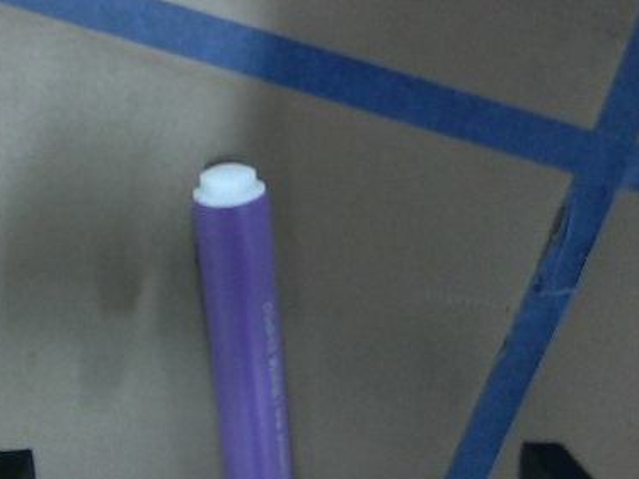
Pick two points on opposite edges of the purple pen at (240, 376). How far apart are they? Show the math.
True size ≈ 1.5 cm
Opposite edges: (215, 378), (281, 373)
Apparent size = √((281 - 215)² + (378 - 373)²) = 66 px
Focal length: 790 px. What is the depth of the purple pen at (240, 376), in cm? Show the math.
Distance = focal length · true size / apparent size = 790 · 1.5 / 66 = 18.0 cm
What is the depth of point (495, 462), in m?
0.191
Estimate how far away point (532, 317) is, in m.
0.181
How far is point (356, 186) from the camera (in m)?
0.174
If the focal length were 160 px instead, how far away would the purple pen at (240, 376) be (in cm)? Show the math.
Distance = focal length · true size / apparent size = 160 · 1.5 / 66 = 3.6 cm
